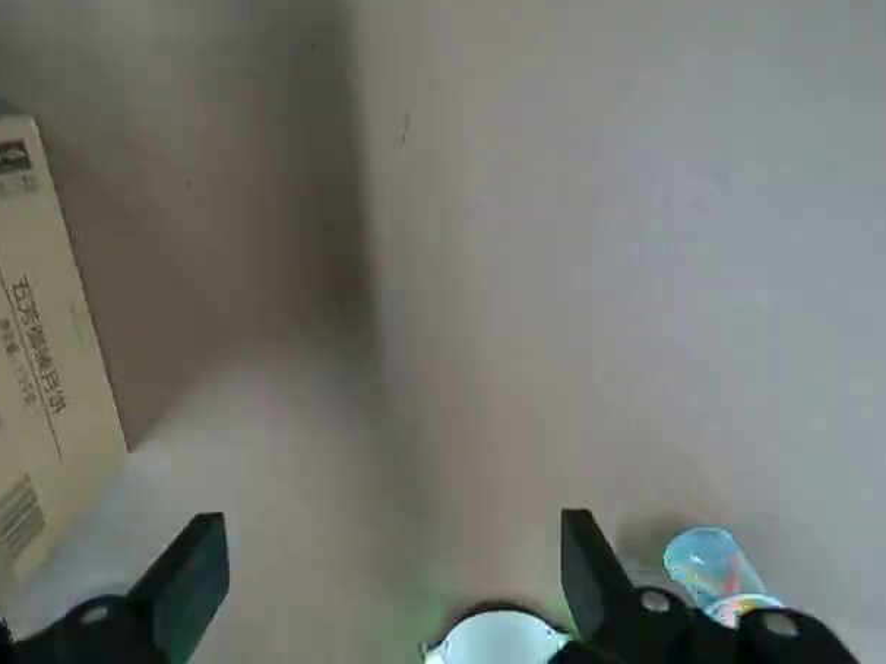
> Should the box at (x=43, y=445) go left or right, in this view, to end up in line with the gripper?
right
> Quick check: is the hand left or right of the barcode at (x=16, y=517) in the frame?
right
